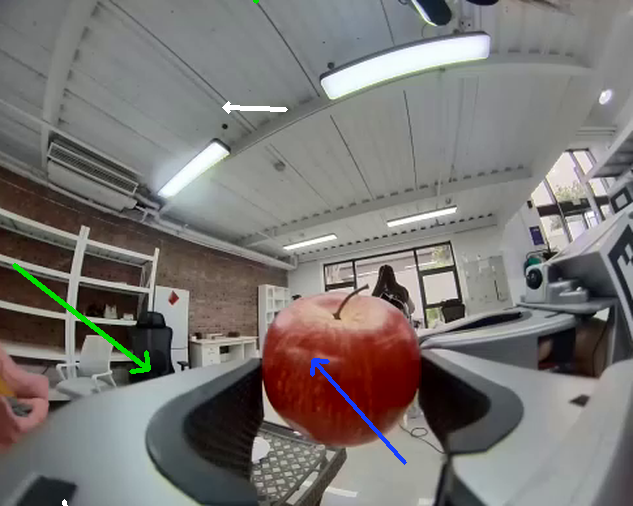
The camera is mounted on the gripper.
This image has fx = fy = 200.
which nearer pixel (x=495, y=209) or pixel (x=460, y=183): pixel (x=460, y=183)
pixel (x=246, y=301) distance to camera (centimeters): 395
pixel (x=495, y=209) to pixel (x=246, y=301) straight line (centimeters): 555
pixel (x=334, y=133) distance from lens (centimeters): 174
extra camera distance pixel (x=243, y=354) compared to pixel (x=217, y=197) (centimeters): 42
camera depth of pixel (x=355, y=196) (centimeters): 279
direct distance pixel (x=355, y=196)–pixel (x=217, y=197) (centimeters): 200
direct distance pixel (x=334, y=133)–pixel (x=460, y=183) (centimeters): 194
